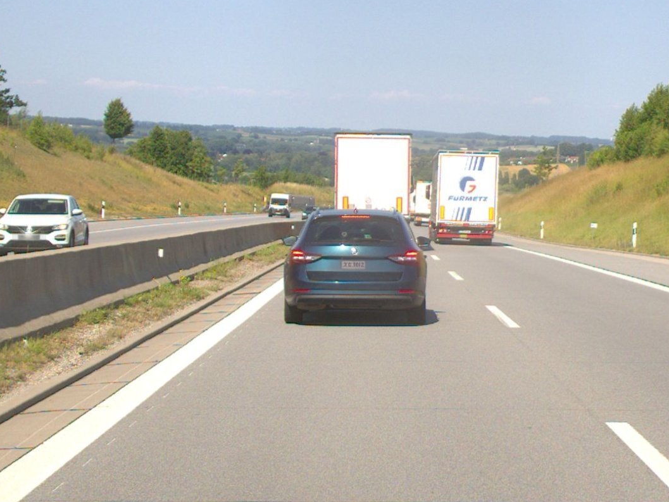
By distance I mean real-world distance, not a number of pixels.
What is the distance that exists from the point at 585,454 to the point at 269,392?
15.2ft

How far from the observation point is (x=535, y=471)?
1240cm

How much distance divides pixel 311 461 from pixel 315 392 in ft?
15.1

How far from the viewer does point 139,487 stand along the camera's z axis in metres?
11.6

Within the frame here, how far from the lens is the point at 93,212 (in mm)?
52875

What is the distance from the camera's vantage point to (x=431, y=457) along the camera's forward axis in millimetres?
13053

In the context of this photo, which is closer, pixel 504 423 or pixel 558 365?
pixel 504 423

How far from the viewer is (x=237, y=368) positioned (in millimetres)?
19827

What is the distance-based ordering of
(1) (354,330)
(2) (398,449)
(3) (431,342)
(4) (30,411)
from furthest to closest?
(1) (354,330) → (3) (431,342) → (4) (30,411) → (2) (398,449)

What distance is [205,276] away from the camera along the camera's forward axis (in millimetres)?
37993

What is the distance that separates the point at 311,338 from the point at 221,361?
11.6ft

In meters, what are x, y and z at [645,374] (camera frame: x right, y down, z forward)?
(2.77, 1.09, 19.29)

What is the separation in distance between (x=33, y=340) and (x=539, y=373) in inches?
199

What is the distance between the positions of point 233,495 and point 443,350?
446 inches

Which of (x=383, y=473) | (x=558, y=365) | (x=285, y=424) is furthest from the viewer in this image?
(x=558, y=365)

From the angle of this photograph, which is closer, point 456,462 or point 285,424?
point 456,462

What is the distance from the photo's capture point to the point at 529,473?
1227 centimetres

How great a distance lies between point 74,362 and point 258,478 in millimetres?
8391

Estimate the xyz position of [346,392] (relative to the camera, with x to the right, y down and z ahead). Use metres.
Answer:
(0.10, 1.13, 17.54)

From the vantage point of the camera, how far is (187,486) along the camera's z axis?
38.8ft

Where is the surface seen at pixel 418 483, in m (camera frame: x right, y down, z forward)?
(0.46, 1.26, 11.83)

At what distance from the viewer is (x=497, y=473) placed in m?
12.3

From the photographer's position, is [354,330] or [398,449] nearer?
[398,449]
